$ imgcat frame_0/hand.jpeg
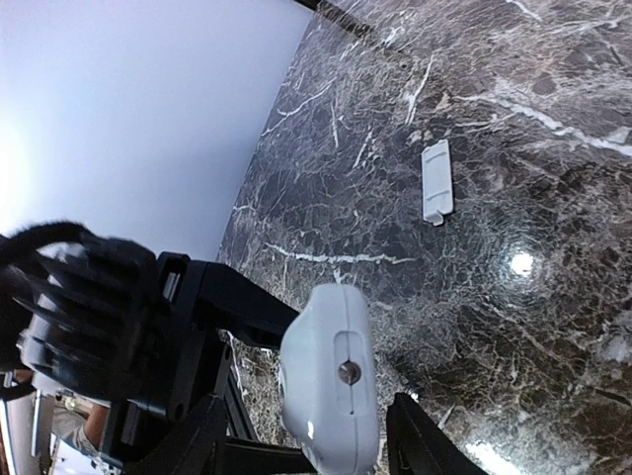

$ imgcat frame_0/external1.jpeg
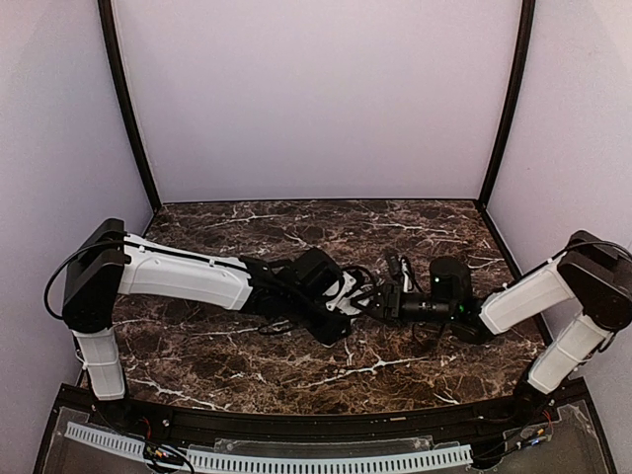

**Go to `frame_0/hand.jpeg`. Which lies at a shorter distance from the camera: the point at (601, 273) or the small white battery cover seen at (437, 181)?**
point at (601, 273)

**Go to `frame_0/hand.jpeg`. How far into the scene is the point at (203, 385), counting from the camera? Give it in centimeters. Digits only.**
15.1

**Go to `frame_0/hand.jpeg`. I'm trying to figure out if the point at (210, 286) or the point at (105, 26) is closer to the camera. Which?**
point at (210, 286)

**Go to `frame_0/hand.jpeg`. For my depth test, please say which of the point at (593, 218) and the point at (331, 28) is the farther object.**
point at (331, 28)

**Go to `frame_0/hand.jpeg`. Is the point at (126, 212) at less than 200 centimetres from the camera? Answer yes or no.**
yes

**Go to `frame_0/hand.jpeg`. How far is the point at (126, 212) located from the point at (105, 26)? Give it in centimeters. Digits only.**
41.6

